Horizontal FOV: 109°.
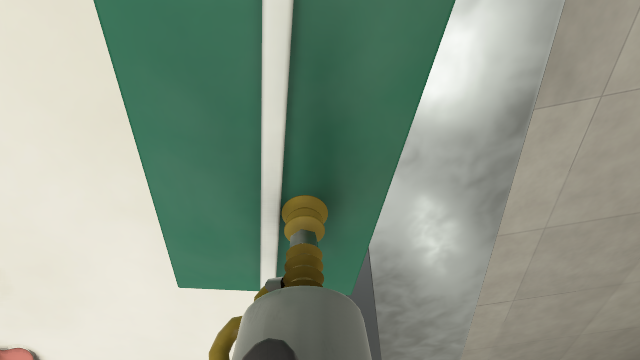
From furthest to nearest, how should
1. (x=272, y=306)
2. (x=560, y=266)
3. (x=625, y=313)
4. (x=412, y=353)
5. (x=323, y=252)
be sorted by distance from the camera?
(x=625, y=313)
(x=560, y=266)
(x=412, y=353)
(x=323, y=252)
(x=272, y=306)

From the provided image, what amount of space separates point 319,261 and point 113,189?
26.7cm

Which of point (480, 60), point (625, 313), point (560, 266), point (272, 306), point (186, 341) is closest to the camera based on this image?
point (272, 306)

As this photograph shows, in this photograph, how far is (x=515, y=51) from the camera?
22.7cm

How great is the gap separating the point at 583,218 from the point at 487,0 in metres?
2.192

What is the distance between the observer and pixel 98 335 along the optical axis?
0.387m

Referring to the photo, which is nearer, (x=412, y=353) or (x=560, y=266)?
(x=412, y=353)

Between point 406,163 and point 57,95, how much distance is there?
347mm

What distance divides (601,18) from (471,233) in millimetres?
1373

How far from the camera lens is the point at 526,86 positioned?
24.4 cm

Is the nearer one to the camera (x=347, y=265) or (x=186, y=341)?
(x=347, y=265)

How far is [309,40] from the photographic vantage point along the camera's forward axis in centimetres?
8.2

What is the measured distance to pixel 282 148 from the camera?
10.0 centimetres

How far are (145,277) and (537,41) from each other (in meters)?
0.536

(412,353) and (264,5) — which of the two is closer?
(264,5)

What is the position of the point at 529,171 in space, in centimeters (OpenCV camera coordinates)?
(123.8, -5.0, 135.5)

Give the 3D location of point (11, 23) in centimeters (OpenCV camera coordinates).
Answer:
(-22.6, -11.5, 16.8)

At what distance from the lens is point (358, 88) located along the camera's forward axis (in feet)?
0.300

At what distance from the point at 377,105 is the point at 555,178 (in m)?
1.909

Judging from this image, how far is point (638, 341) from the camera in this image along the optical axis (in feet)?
8.588

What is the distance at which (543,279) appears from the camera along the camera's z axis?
191.8 cm

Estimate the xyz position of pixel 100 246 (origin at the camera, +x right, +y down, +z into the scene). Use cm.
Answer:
(-27.2, 8.2, 28.4)

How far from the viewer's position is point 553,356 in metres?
2.727
